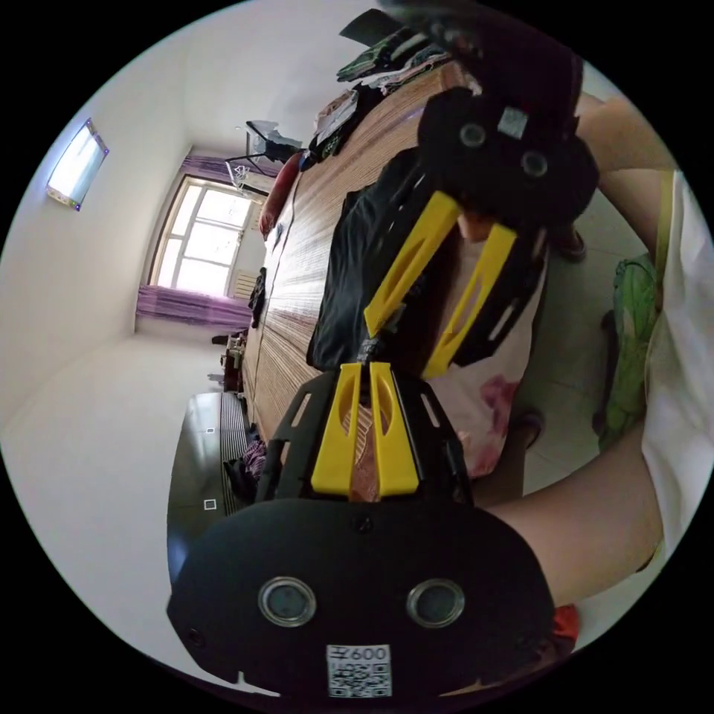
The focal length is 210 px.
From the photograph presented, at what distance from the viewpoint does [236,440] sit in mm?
2681

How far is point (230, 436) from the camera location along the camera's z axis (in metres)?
2.736

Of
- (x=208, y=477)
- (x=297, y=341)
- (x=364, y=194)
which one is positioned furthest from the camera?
(x=208, y=477)

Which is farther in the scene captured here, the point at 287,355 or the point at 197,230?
the point at 197,230

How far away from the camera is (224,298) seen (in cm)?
611.4

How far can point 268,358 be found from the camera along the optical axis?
1.859m

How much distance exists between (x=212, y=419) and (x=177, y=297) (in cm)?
519.7

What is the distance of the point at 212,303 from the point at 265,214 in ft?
16.373

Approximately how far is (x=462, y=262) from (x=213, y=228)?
8599 millimetres

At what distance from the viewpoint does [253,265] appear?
644.5cm

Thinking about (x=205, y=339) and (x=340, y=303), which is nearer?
(x=340, y=303)

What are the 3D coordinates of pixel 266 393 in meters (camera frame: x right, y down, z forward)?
(-0.860, 0.251, 1.793)

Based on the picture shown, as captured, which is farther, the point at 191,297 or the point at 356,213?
the point at 191,297

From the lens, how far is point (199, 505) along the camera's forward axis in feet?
5.222

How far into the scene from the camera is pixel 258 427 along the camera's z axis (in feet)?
6.581

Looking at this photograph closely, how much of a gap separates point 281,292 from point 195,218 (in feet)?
24.343

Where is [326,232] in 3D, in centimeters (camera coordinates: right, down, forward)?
(-20.5, -77.6, 108.0)

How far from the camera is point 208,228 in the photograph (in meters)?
5.246

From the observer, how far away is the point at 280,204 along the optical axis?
237.4 cm

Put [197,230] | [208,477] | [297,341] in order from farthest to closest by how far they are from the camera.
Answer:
[197,230], [208,477], [297,341]

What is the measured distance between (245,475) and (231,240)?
303.23 inches

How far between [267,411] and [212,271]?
7.077 metres

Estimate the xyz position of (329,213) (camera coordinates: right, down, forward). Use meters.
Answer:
(-0.196, -0.928, 1.082)
